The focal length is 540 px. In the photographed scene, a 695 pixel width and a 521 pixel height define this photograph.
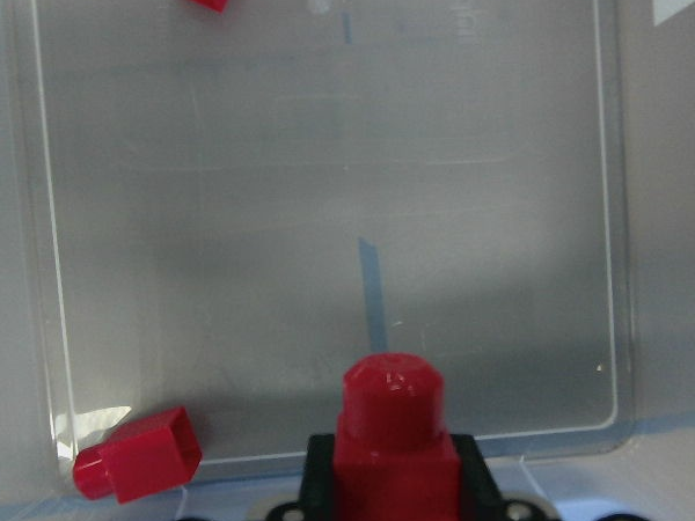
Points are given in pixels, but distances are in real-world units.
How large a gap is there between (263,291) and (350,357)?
0.061 metres

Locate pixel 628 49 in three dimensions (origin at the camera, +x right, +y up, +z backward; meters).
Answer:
(0.160, 0.120, -0.302)

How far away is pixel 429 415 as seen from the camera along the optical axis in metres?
0.133

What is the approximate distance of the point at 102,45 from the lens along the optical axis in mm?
288

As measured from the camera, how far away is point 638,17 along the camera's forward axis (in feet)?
0.989

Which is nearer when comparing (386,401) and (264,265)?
(386,401)

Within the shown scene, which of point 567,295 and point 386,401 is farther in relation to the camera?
point 567,295

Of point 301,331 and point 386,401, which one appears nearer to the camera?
point 386,401

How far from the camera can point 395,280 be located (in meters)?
0.300

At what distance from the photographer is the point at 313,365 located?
300 millimetres

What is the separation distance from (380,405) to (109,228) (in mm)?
217

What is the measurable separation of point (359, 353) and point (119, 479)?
136 millimetres

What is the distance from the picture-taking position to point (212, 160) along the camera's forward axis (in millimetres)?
293

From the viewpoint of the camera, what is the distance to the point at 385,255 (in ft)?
0.982

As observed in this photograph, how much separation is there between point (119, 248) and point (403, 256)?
0.155m

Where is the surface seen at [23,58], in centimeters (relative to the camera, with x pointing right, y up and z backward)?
(-17.1, 10.7, -28.6)

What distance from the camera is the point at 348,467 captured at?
0.127m

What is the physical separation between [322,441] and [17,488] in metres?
0.226

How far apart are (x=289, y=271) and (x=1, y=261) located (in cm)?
14.9

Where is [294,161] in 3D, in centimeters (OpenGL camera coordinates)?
(-2.9, 5.4, -29.5)

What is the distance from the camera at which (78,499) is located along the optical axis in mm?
296
